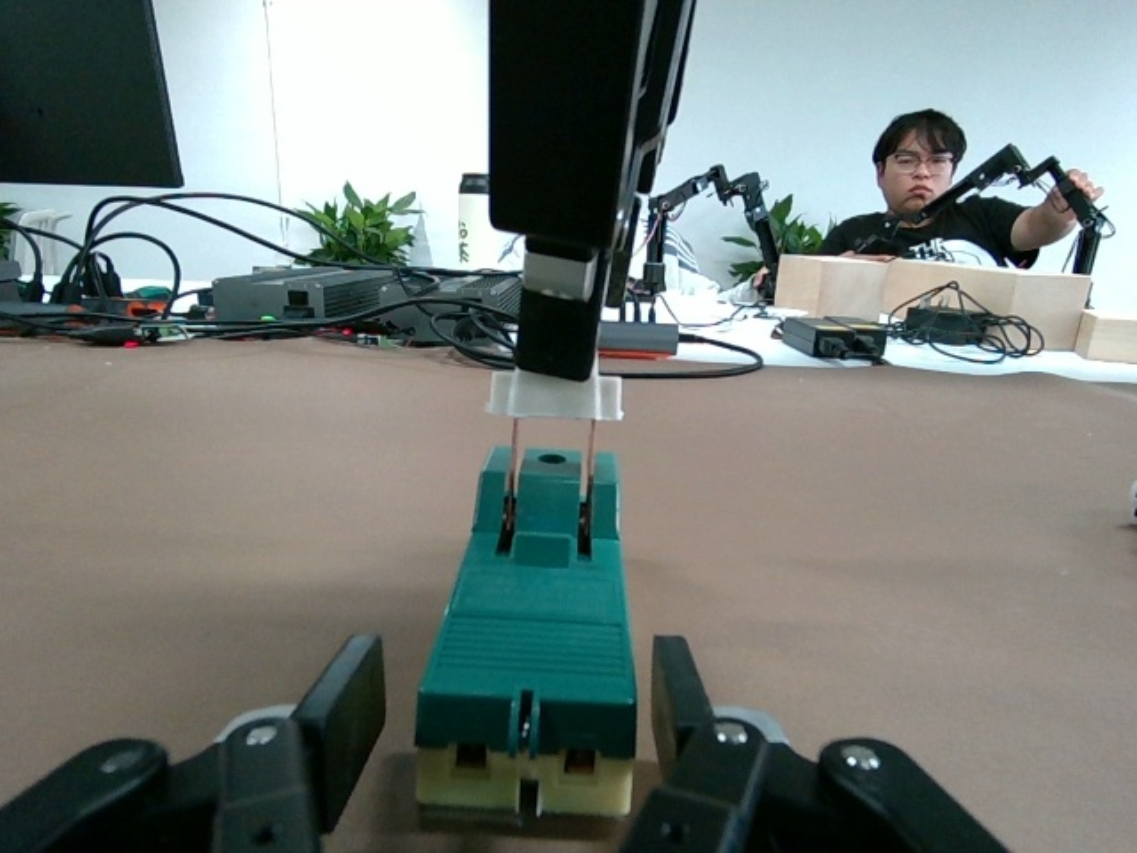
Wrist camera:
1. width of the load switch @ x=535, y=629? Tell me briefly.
It's about 42 millimetres across.
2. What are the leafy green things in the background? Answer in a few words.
Plants
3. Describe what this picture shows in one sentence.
A robot gripper is positioned around a green and cream electrical switch on a brown surface, with cables, equipment, plants and a person holding a robotic arm in the background.
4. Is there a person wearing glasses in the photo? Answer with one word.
Yes
